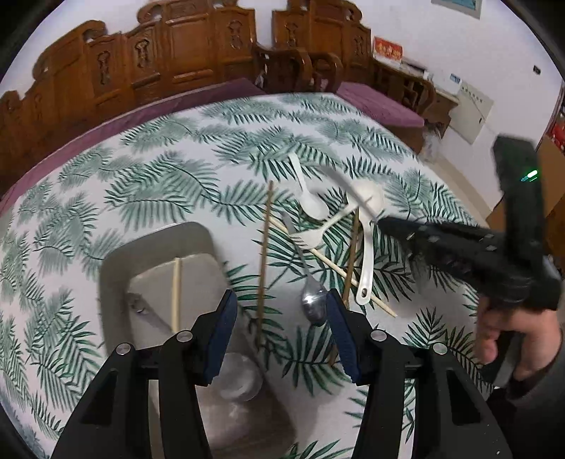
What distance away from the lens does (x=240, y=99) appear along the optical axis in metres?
0.492

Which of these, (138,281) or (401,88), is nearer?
(138,281)

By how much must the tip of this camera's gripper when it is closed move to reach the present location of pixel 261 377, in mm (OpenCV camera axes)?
(-17, 77, 21)

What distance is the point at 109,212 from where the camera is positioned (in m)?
0.255

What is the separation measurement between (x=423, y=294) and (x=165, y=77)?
1276 millimetres

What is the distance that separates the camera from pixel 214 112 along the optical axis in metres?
0.440

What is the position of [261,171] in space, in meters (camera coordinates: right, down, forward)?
(-0.031, -0.103, 0.315)

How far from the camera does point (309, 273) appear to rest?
0.228m

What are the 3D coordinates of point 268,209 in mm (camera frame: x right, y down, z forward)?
(-18, -38, 270)

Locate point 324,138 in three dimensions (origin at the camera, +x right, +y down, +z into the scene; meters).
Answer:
(0.083, -0.199, 0.388)

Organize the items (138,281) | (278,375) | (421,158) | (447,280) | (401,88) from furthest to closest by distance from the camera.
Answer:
(421,158) > (401,88) > (447,280) > (138,281) > (278,375)

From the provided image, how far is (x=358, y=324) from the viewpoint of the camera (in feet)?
0.293

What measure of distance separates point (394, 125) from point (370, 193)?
80.8 centimetres

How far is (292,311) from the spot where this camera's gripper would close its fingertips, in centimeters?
8.2

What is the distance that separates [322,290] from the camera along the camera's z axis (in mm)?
218

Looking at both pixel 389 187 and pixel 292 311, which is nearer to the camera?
pixel 292 311

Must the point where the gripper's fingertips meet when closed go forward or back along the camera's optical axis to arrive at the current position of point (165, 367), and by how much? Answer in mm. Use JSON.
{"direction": "back", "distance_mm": 72}

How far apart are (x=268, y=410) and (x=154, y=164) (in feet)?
1.301

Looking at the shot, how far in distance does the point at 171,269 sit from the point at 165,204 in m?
0.106

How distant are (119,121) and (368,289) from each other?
3.744ft

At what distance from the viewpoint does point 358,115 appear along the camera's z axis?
488 mm

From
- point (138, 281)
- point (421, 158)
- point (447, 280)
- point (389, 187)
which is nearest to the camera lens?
point (138, 281)

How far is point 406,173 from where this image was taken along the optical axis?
355mm

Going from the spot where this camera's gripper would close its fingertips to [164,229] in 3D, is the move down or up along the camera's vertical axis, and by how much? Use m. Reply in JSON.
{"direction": "up", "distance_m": 0.045}

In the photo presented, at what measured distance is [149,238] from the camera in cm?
18.1

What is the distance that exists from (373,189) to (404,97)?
1.192 m

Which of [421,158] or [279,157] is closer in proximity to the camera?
[279,157]
